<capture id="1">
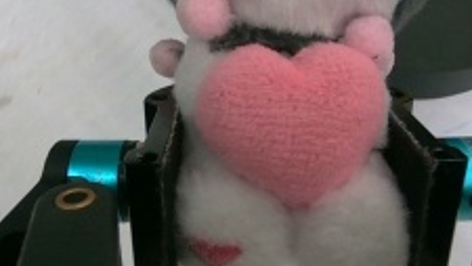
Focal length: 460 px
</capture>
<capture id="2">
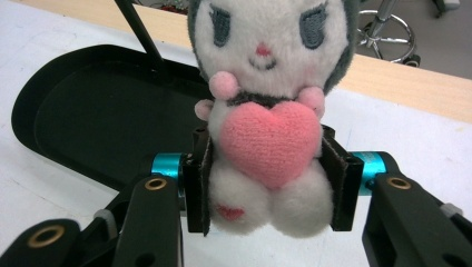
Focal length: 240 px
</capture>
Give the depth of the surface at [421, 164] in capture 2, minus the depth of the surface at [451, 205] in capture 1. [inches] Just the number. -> 6.2
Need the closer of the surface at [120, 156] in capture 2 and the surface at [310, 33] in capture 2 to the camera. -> surface at [310, 33] in capture 2
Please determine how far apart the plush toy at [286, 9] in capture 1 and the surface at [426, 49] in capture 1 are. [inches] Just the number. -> 7.8
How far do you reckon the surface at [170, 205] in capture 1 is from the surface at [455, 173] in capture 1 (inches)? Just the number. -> 1.9
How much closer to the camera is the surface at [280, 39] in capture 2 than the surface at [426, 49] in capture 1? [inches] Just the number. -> 7.0
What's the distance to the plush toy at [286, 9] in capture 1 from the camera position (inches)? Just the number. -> 3.0
